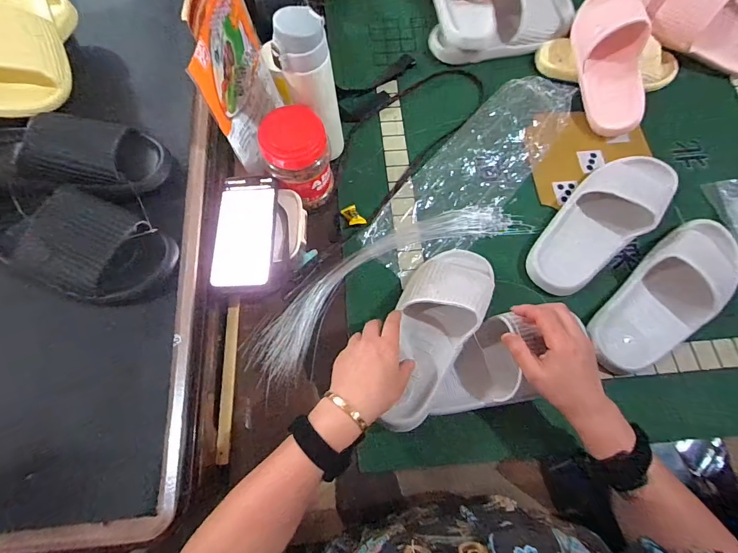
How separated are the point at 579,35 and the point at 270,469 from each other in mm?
801

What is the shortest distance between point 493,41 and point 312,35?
0.408 metres

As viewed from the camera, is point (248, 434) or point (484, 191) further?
point (484, 191)

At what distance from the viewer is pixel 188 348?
0.429 meters

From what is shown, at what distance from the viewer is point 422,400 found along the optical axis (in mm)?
455

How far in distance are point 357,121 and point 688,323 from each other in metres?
0.584

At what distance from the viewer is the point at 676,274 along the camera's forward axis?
520 mm

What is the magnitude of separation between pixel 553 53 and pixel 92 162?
761mm

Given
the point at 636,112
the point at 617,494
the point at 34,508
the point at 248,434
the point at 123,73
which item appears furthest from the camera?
the point at 636,112

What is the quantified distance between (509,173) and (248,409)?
21.12 inches

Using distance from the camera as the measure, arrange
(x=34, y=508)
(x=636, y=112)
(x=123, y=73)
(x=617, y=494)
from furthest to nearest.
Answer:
1. (x=636, y=112)
2. (x=123, y=73)
3. (x=617, y=494)
4. (x=34, y=508)

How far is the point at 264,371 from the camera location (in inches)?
20.07

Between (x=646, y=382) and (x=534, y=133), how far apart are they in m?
0.423

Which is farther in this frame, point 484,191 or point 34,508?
point 484,191

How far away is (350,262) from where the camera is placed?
56.9 centimetres

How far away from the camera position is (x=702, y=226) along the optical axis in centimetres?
56.2

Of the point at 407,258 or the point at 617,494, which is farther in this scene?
the point at 407,258

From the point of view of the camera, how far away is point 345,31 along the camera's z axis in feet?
2.342

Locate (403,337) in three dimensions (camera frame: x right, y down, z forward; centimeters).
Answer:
(4.4, 8.0, 49.4)

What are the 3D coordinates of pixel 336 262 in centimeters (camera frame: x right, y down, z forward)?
(-4.8, -2.2, 57.0)

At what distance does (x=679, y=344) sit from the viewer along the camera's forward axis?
0.522m

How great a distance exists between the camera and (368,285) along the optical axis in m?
0.557

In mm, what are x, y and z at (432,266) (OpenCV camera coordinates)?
(90, -14, 537)
